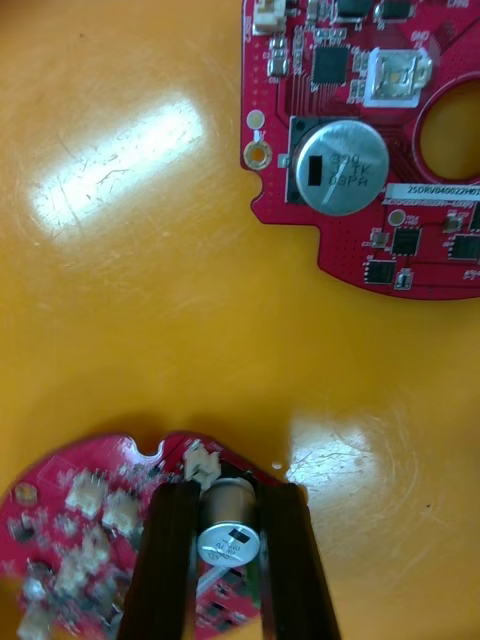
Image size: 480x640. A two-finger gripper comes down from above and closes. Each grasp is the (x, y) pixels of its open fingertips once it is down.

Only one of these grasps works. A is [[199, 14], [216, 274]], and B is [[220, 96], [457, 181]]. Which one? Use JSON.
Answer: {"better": "B", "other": "misses"}

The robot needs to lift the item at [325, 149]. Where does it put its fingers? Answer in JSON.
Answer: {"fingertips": [[269, 232], [408, 72]]}

